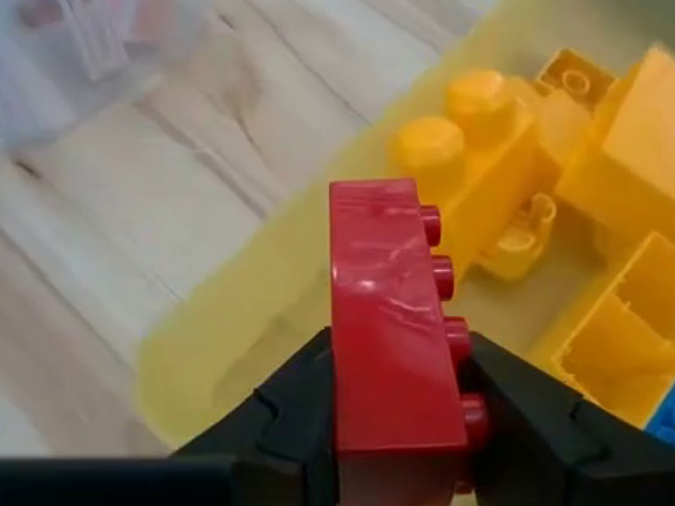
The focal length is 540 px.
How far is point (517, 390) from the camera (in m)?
0.078
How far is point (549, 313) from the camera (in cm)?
23.0
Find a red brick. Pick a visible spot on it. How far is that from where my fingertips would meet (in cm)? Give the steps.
Where the fingertips would meet: pixel (403, 354), depth ≈ 10.9 cm
Red brick: pixel (391, 332), depth ≈ 9.2 cm
Forward = object depth − fingertip depth = 9.2 − 10.9 = -1.7 cm
Right of the fingertips ≈ -0.4 cm
Down from the fingertips ≈ -0.7 cm
Straight-line distance = √(forward² + right² + down²) = √((-1.7)² + (-0.4)² + (-0.7)²) = 1.9 cm
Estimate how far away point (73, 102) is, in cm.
23.0
